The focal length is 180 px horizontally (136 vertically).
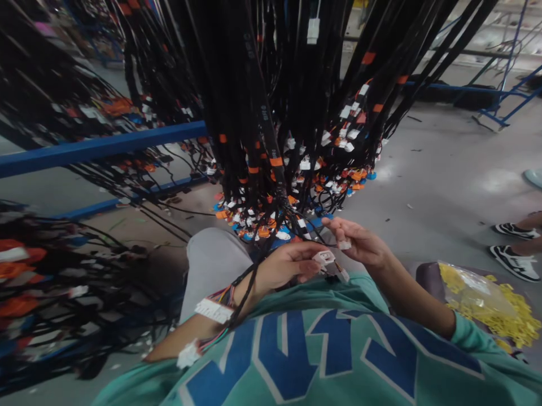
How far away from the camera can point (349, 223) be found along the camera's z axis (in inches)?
11.08

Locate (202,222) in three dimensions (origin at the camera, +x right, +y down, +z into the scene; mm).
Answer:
(-408, 158, 1168)

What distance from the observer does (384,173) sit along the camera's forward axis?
1446 mm

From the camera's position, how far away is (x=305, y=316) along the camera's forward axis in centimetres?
18.6

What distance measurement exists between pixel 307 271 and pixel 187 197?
3.710 ft

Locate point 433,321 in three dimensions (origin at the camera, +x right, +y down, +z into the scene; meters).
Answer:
(0.218, 0.212, 0.208)

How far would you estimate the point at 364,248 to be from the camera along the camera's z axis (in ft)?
0.877

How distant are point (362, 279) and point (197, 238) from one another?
0.437m

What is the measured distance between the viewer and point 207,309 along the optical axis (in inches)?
8.92

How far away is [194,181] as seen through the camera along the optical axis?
1023mm

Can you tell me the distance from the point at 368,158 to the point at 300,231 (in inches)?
14.89

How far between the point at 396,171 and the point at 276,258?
66.52 inches

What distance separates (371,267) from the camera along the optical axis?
262mm

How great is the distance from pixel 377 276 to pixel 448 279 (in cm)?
41.4

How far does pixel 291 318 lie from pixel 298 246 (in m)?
0.101

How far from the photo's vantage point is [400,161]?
4.932ft

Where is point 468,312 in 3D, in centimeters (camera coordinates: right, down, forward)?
(51.7, 37.9, 39.4)

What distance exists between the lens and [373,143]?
18.12 inches

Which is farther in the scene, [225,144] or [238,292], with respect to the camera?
[225,144]
